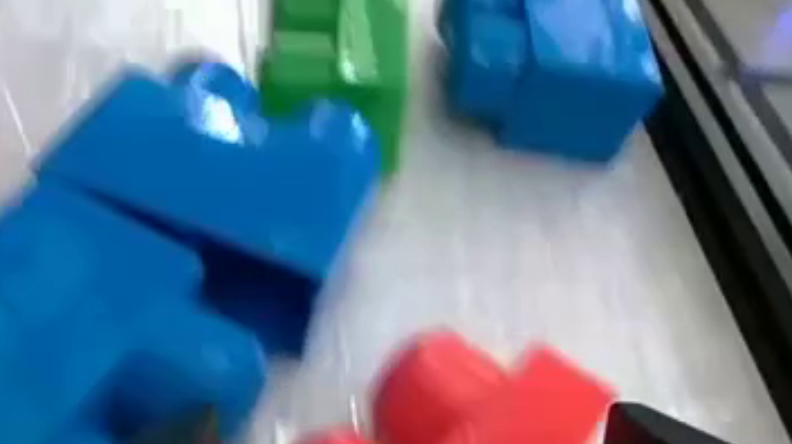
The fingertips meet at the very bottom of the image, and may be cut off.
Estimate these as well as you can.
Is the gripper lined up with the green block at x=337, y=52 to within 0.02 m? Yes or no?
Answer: No.
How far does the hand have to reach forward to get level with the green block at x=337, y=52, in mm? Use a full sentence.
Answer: Projected onto the approach axis, the distance from the fingertips to the green block at x=337, y=52 comes to 106 mm.
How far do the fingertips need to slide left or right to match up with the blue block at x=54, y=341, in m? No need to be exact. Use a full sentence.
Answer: The off-center distance of the blue block at x=54, y=341 from the gripper centerline is 0.06 m left.
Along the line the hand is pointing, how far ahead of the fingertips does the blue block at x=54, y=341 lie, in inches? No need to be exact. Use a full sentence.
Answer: Only counting the approach direction, the blue block at x=54, y=341 is forward of the fingertip plane by 1 in.
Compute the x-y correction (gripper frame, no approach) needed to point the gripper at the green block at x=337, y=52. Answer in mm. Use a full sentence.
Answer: The sideways and vertical offset from the gripper's axis to the green block at x=337, y=52 is 12 mm left and 55 mm up.
